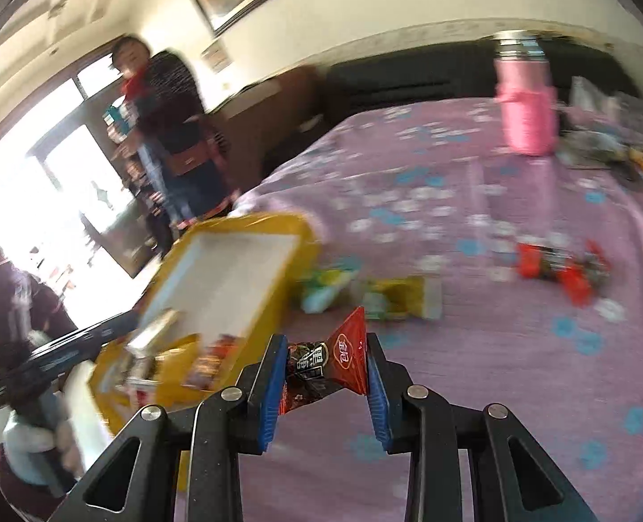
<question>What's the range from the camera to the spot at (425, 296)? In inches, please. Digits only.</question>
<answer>8.6</answer>
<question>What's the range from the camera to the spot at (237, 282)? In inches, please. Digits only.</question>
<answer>12.9</answer>
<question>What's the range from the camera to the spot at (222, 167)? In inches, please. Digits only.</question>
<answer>42.8</answer>
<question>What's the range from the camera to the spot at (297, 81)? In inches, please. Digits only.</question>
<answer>57.2</answer>
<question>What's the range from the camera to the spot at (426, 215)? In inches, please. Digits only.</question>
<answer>11.2</answer>
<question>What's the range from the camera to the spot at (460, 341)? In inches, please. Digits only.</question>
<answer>7.1</answer>
